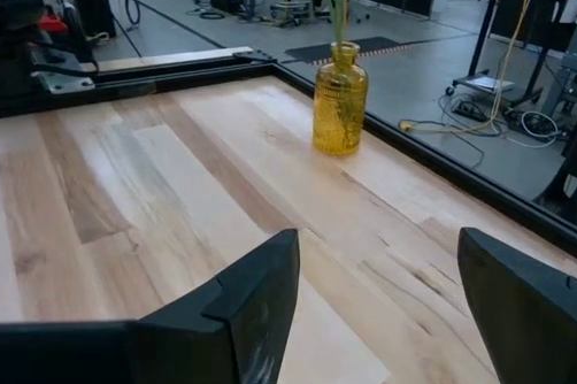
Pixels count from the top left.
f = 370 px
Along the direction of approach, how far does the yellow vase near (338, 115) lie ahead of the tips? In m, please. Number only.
0.350
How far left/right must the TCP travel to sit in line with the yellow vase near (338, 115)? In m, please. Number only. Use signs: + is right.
-0.020
